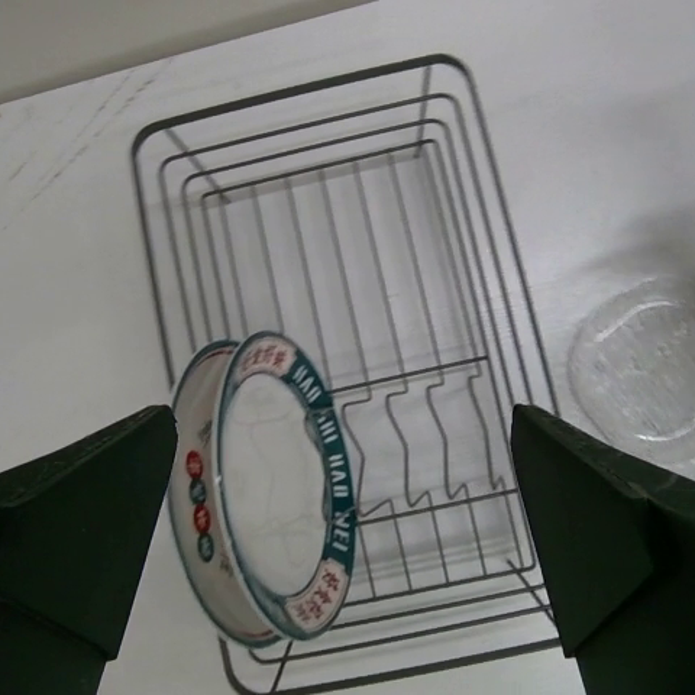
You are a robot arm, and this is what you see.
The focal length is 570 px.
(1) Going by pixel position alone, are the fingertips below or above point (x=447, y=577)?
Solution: above
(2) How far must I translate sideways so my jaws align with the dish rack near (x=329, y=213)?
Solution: 2.0 centimetres left
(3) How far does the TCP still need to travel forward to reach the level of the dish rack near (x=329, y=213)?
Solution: approximately 33.2 centimetres
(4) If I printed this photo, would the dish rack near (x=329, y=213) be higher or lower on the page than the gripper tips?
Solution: higher
